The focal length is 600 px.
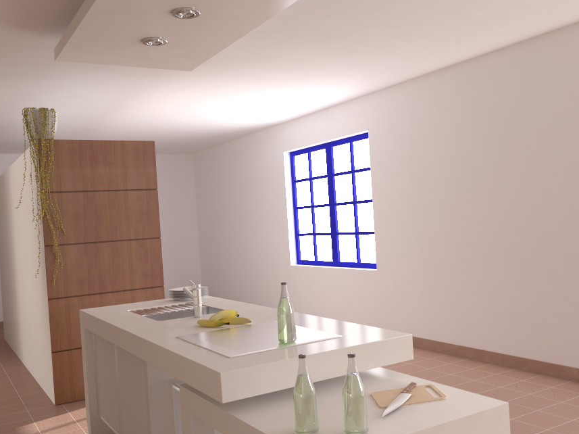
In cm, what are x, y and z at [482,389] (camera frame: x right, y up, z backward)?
(136, -121, -419)

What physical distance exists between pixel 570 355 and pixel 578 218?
984 millimetres

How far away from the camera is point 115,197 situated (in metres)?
4.77

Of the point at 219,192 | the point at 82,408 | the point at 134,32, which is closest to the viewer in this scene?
the point at 134,32

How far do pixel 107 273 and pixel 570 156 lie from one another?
355 cm

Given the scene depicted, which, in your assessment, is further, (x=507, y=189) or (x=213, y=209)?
(x=213, y=209)

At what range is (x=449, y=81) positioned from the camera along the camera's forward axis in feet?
16.8

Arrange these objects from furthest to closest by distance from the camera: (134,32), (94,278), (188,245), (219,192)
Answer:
(188,245)
(219,192)
(94,278)
(134,32)

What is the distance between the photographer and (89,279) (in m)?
4.65

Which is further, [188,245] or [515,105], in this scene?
[188,245]

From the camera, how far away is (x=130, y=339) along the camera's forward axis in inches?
110

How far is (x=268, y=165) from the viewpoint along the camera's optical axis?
794 cm

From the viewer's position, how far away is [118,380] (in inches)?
126

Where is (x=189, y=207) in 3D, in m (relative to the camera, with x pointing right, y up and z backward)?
(-1.68, 0.15, -10.09)

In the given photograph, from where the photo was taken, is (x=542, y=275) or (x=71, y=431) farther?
(x=542, y=275)

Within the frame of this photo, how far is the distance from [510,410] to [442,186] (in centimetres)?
214

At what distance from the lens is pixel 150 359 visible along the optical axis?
255cm

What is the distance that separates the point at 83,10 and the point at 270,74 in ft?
7.07

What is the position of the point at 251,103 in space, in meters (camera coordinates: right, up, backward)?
(-0.39, 1.16, -6.15)

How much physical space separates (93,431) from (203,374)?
80.0 inches

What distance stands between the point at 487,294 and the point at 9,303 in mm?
5208

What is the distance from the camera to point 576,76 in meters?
4.13

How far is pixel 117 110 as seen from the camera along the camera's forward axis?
610 cm
